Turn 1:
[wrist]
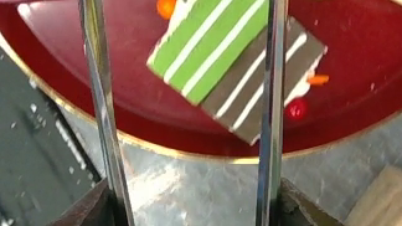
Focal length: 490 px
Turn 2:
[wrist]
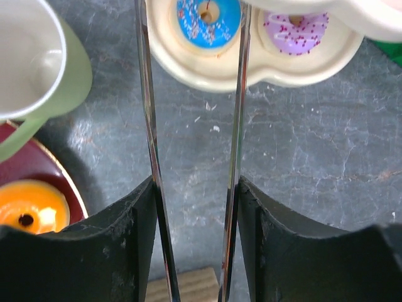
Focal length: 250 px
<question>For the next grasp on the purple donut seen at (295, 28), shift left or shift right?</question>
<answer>Right.</answer>
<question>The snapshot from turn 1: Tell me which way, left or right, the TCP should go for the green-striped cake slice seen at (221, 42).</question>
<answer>Right.</answer>
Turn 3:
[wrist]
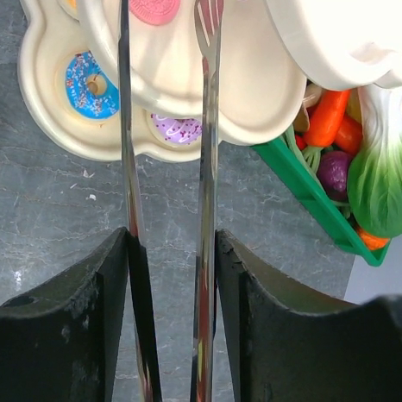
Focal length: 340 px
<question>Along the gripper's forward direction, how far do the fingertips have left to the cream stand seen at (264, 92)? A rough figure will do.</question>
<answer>0.17 m.</answer>
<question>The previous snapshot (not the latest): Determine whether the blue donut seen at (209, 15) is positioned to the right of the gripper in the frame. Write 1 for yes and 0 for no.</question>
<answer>1</answer>
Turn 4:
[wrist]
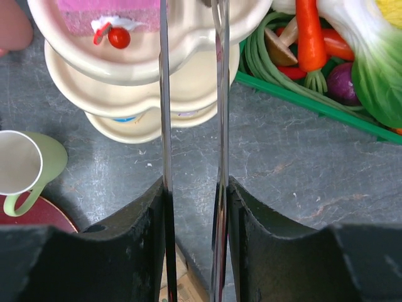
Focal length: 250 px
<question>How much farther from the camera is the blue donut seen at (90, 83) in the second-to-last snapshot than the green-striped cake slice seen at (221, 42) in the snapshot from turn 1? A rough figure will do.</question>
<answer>0.07 m.</answer>
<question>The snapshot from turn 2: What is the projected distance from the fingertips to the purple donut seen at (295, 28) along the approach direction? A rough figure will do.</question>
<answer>0.16 m.</answer>
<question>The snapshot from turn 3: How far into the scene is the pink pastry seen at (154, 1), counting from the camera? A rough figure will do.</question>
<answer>0.23 m.</answer>
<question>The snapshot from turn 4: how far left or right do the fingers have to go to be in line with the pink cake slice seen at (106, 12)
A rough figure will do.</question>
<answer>0.05 m to the left.</answer>
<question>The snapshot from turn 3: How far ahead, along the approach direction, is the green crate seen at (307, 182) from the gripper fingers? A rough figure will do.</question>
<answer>0.21 m.</answer>
